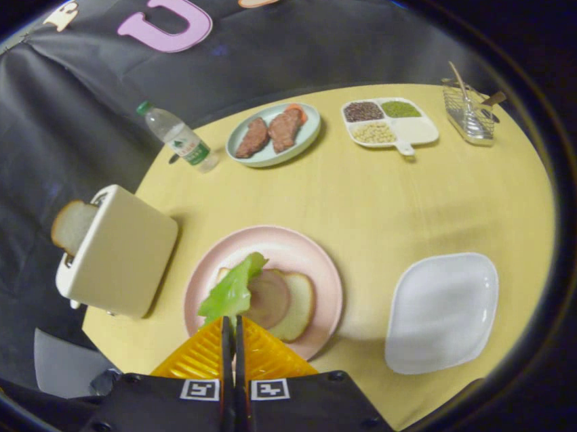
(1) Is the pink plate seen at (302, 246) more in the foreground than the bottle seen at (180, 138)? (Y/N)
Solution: Y.
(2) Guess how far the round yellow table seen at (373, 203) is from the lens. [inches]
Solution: 11.4 in.
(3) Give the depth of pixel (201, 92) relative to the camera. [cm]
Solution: 61.3 cm.
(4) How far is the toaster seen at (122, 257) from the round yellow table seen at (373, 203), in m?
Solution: 0.382 m.
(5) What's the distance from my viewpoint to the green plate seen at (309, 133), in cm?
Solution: 40.5 cm.
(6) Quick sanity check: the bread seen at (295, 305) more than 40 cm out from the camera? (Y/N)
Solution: N.
